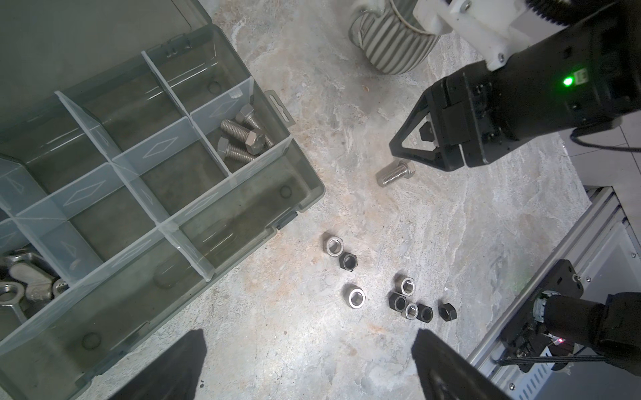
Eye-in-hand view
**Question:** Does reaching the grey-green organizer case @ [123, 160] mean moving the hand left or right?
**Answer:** left

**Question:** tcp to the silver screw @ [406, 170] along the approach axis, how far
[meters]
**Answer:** around 0.252 m

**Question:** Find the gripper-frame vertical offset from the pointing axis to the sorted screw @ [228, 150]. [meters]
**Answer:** 0.033 m up

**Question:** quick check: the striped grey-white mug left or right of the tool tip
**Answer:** right

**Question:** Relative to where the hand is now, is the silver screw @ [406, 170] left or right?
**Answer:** right

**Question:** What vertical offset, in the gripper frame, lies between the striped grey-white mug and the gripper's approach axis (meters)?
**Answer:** 0.141 m up

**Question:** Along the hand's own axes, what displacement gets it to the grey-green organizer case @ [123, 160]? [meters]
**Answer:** 0.159 m left, 0.038 m up, 0.133 m forward

